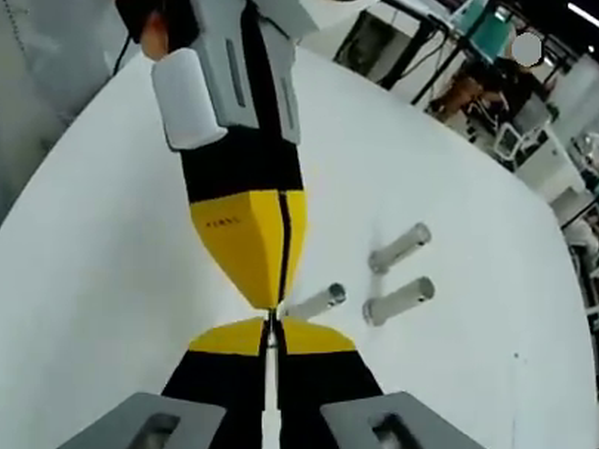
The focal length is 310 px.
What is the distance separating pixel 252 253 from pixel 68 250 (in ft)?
0.515

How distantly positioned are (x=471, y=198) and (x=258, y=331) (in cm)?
50.2

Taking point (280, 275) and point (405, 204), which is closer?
point (280, 275)

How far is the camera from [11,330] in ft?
0.411

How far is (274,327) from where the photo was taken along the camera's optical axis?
117 mm

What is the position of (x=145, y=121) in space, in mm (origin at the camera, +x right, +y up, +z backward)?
(-143, 94, -257)

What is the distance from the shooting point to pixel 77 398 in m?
0.132

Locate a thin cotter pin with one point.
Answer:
(268, 321)

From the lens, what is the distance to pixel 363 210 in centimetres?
33.3

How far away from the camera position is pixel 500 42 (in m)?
1.261

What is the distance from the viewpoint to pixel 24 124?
19.0 cm

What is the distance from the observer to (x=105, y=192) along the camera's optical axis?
0.206 metres

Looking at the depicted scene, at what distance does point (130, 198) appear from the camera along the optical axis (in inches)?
8.46

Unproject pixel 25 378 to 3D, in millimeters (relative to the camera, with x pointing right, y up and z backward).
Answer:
(-157, -104, -117)

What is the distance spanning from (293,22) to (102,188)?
0.184 meters

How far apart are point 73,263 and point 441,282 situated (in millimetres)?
359

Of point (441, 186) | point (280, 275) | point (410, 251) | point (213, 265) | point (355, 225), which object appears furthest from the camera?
point (441, 186)

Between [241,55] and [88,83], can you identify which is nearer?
[241,55]
